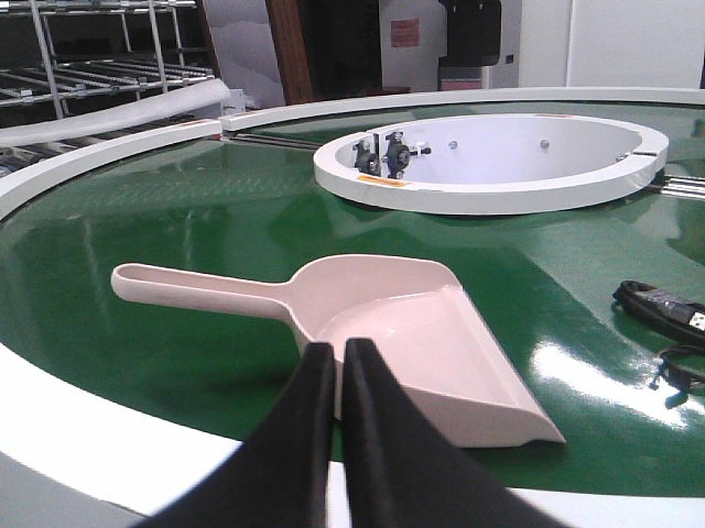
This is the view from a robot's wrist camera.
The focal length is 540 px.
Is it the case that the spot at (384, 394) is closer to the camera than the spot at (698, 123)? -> yep
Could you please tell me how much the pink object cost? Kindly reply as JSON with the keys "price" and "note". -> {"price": null, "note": "The price can't be told from the photo."}
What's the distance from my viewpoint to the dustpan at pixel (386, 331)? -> roughly 45.3 cm
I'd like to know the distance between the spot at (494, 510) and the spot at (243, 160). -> roughly 114.2 cm
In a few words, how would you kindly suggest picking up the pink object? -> Grip its narrow handle.
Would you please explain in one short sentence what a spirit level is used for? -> A spirit level is used to check whether a surface is truly horizontal or vertical.
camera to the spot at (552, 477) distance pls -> roughly 30.6 cm
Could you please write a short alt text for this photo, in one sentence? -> A pale pink scoop-shaped object rests on a shiny green surface with a white rim.
